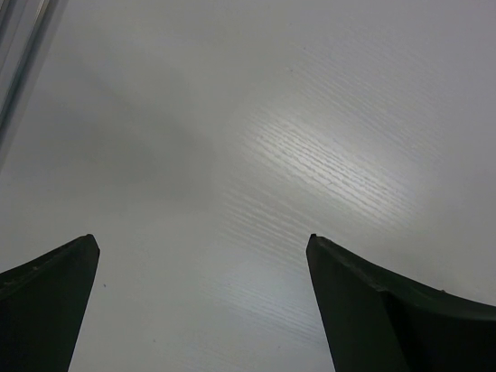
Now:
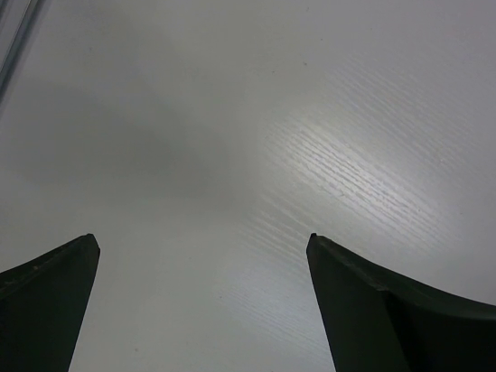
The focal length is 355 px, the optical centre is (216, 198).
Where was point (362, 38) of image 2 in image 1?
[340, 44]
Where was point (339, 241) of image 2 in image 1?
[330, 224]
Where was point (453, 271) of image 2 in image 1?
[428, 242]
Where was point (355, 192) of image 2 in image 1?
[341, 180]
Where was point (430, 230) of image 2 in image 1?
[407, 208]
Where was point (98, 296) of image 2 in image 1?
[114, 294]
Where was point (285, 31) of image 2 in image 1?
[273, 41]
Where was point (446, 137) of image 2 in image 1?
[416, 127]
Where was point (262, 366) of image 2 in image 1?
[268, 343]
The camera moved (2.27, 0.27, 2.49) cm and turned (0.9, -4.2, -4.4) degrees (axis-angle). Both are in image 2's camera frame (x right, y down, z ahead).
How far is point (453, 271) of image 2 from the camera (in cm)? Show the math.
Match in image 1: (428, 242)
Lens distortion: small
Without the rotation = (428, 242) rotated by (-0.9, 4.2, 4.4) degrees = (461, 268)
Disparity in x = 461 - 453 = 8 px, too small to triangulate
Estimated depth ≈ 26.9 cm
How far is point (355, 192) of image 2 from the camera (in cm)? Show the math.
Match in image 1: (341, 180)
Lens distortion: small
Without the rotation = (341, 180) rotated by (-0.9, 4.2, 4.4) degrees = (372, 196)
Disparity in x = 372 - 355 = 17 px
Pixels from centre = 372 - 216 = 156 px
Depth = (focal length * move right - pixels from centre * move ahead) / disparity = (355 * 2.27 - 156 * 2.49) / 17 = (805.85 - 388.44) / 17 = 417.41 / 17 = 24.6 cm
